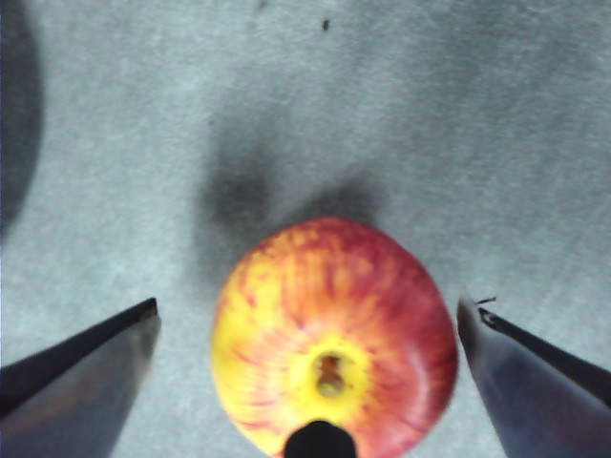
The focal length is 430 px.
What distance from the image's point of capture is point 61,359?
0.295 ft

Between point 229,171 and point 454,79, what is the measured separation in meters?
0.094

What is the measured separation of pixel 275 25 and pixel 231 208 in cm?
7.1

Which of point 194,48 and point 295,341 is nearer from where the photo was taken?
point 295,341

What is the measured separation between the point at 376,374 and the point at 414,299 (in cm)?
2.2

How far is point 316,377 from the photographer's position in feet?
0.368

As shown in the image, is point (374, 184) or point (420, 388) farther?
point (374, 184)

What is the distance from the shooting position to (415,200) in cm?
17.0

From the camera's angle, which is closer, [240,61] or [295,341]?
[295,341]

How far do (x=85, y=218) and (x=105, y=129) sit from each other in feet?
0.114

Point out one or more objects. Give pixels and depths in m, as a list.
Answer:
- apple [333, 333]: 0.107 m

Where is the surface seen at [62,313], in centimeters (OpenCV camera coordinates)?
(-9.8, 3.3, 16.8)

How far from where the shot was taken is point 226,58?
16.3cm

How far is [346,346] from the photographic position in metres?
0.109

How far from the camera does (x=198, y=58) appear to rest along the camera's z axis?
0.163 metres

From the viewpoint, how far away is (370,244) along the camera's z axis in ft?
0.378

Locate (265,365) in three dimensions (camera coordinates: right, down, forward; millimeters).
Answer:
(-12, 35, 108)

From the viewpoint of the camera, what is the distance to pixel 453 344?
115 millimetres
